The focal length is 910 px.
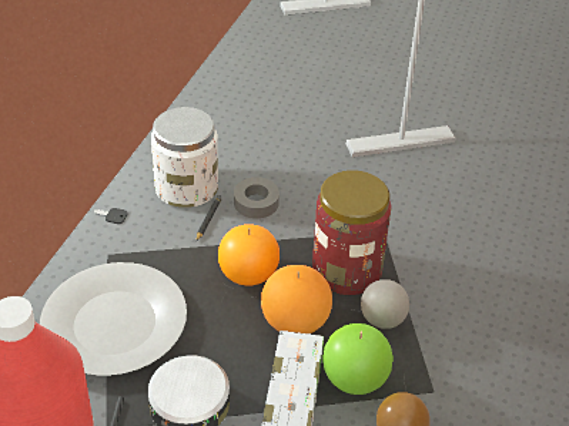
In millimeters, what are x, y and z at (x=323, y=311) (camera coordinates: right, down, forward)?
(44, 110, 1037)

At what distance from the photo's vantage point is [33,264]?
235.4 cm

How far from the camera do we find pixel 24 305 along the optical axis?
69.6cm

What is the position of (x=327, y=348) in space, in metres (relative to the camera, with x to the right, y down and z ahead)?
(0.047, 0.146, 0.999)

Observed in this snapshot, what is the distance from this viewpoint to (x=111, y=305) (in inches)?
43.10

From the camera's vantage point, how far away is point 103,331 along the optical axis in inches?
42.02

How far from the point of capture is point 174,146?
1.148 metres

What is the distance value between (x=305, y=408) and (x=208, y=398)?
10.2cm

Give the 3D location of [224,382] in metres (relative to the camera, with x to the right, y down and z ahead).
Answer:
(-0.063, 0.179, 0.984)

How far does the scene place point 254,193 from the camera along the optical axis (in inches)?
48.98

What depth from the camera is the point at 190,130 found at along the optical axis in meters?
1.165

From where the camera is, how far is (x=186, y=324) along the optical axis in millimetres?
1083

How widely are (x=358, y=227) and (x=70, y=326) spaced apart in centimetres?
35.0

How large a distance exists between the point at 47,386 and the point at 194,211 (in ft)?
1.723

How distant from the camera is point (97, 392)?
101.4 cm
